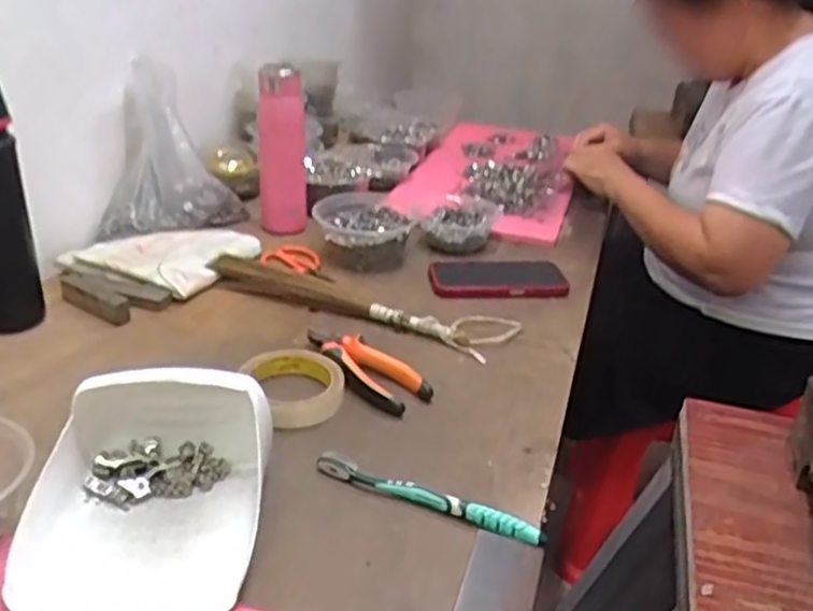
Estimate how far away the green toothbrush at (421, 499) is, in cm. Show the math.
Edges: (316, 460), (545, 538)
Real size parallel to the image plane ≈ 18.6 cm
Apparent size = √((545 - 316)² + (538 - 460)²) = 242 px
Focal length ≈ 750 px
Depth = focal length · real size / apparent size = 750 · 18.6 / 242 = 57.6 cm
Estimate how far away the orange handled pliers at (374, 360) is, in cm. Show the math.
Edges: (307, 331), (430, 402)
Real size parallel to the image plane ≈ 13.7 cm
Apparent size = √((430 - 307)² + (402 - 331)²) = 142 px
Depth = focal length · real size / apparent size = 750 · 13.7 / 142 = 72.4 cm
